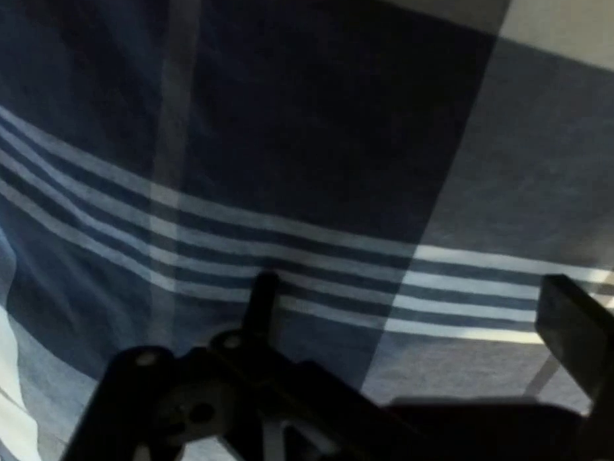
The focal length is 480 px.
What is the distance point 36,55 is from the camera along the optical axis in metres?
0.135

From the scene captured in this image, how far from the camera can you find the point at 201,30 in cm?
12.1

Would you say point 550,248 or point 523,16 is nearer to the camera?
point 523,16

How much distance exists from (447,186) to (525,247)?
0.119ft

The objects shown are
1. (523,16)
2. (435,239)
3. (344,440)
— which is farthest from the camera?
(435,239)

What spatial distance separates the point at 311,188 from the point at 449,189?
0.040 meters

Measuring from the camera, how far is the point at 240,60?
124mm

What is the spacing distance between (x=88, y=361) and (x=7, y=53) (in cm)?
12.2

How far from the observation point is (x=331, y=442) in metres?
0.079

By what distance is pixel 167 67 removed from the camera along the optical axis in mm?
128

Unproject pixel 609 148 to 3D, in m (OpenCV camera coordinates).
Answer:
(0.085, -0.023, 0.135)

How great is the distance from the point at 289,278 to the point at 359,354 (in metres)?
0.041

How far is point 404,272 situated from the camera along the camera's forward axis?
156 millimetres

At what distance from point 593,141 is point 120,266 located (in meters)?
0.153

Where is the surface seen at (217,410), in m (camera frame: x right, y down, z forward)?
(-0.021, 0.043, 0.115)

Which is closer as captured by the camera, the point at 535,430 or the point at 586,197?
the point at 535,430

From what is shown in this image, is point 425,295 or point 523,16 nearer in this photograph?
point 523,16

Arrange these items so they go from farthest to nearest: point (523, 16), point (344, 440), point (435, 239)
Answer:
1. point (435, 239)
2. point (523, 16)
3. point (344, 440)

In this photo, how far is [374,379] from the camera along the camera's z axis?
0.182m

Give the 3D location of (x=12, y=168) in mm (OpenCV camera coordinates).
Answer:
(-98, -20, 165)

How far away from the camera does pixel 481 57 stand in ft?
0.393

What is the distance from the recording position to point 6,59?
5.44 inches

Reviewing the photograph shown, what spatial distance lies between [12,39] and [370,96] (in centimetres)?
9.8
